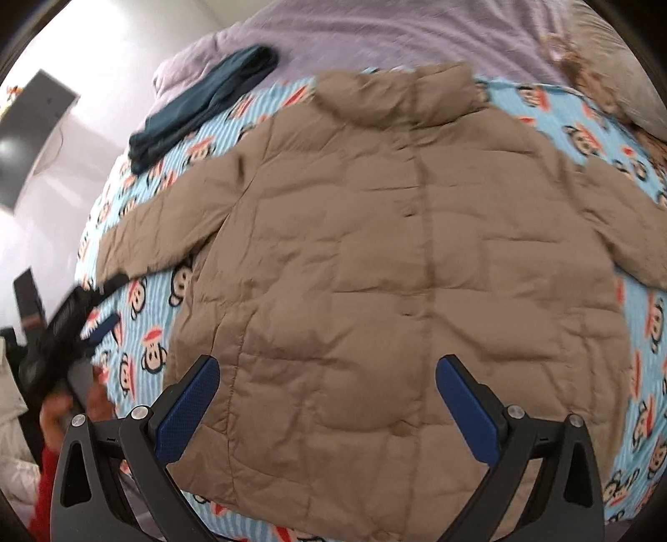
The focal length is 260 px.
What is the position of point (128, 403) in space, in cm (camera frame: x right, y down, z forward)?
(-36.6, 22.0, 33.1)

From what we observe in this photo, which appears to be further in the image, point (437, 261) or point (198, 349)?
point (198, 349)

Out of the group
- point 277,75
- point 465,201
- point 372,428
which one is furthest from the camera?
point 277,75

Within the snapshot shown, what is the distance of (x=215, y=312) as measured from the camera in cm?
28.0

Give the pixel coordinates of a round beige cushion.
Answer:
[616,54]

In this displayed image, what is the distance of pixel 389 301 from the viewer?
8.79 inches

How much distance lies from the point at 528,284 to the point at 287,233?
257 millimetres

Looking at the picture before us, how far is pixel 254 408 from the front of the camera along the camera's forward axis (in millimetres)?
237

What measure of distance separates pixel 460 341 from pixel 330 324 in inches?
4.57

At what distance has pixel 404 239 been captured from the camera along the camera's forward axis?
0.240 meters

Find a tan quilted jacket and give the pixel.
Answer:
[395,258]

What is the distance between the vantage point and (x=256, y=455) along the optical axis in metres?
0.221

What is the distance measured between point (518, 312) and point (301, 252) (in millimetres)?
223

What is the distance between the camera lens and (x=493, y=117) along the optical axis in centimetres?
23.5

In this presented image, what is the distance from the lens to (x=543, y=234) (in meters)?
0.195

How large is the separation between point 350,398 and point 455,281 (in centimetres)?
14.0

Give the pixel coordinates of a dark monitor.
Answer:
(29, 129)

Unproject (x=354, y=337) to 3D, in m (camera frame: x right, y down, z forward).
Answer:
(0.024, 0.045, 0.218)

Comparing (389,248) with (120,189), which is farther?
(120,189)

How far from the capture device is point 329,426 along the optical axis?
0.676 feet

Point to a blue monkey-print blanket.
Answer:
[642,342]
